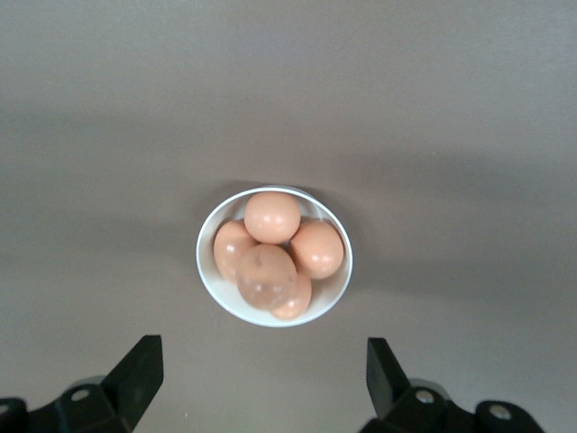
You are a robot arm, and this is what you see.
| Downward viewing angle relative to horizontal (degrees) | 68 deg |
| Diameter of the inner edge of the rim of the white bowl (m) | 0.114 metres |
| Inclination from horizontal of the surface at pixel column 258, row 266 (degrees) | 42 deg |
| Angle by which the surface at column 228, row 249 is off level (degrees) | 17 deg |
